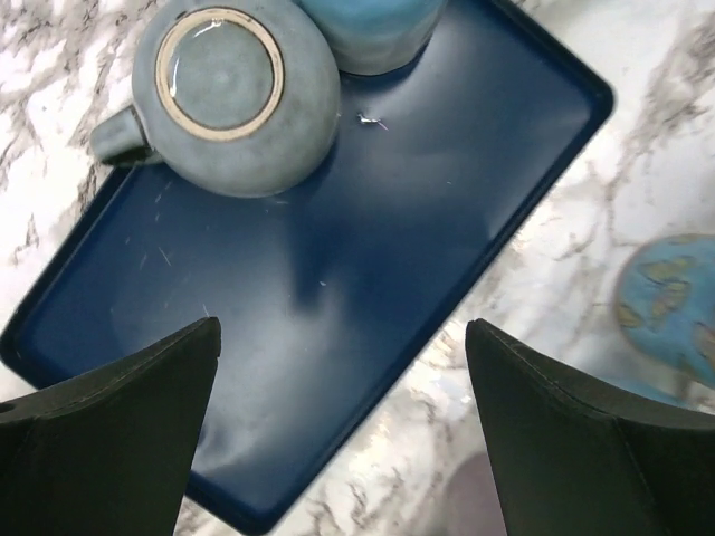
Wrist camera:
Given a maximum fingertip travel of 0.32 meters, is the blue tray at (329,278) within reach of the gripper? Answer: Yes.
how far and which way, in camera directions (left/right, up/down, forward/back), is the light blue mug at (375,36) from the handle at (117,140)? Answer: 0.120 meters to the right; 0.050 meters up; 0.004 meters forward.
